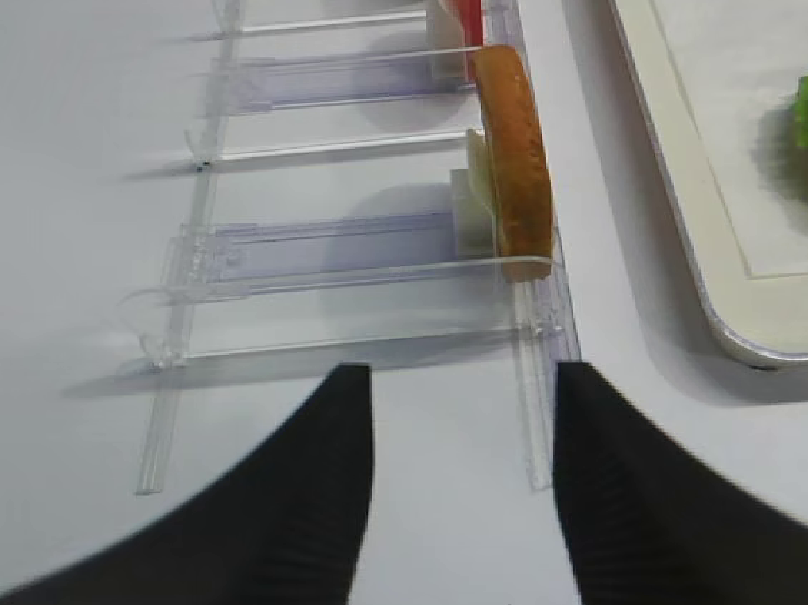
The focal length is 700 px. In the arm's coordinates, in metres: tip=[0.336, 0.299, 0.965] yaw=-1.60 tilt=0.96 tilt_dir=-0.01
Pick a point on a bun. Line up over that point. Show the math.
Bun: pixel (512, 155)
Where the gripper would land: (474, 587)
Gap right in the picture ≈ 0.019 m
Gap up in the picture ≈ 0.140 m
Picture right, in the arm's axes = (cos(yaw), sin(yaw)) = (cos(-1.60), sin(-1.60)) = (-0.029, -1.000)
Picture up, in the arm's axes = (-sin(yaw), cos(yaw)) = (1.000, -0.029)
Move = gap right × picture right + gap up × picture up = 0.019 × (-0.029, -1.000) + 0.140 × (1.000, -0.029) = (0.139, -0.023) m
Target = tip + move = (0.336, 0.299) + (0.139, -0.023) = (0.475, 0.276) m
Length of the move = √(0.139² + (-0.023)²) = 0.141 m
Lined up already (within 0.02 m)? 0.141 ≥ 0.02, so no
